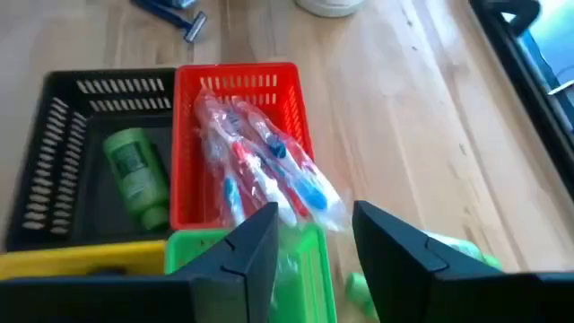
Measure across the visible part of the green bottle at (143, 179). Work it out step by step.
Physical size ≈ 3.7 cm
Endpoints: (120, 189), (161, 172)
Size in pixels = √((161 - 120)² + (189 - 172)²) = 44 px
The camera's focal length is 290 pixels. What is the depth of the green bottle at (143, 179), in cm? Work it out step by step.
Depth = focal length · physical size / size in pixels = 290 · 3.7 / 44 = 24.4 cm
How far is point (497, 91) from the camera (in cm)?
37.4
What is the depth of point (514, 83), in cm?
38.0
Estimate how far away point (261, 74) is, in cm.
28.6
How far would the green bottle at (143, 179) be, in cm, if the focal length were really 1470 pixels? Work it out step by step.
Depth = focal length · physical size / size in pixels = 1470 · 3.7 / 44 = 123.6 cm
